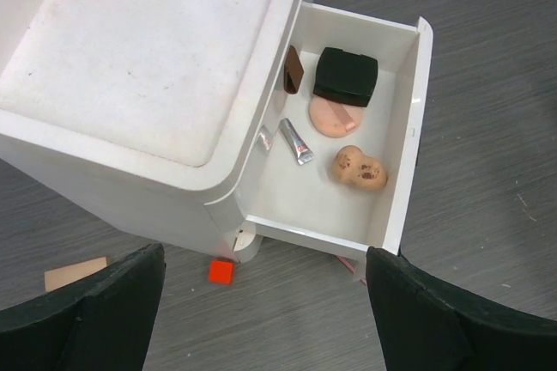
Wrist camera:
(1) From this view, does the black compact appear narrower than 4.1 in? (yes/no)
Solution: Yes.
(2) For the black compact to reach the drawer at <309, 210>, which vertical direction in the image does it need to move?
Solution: Down.
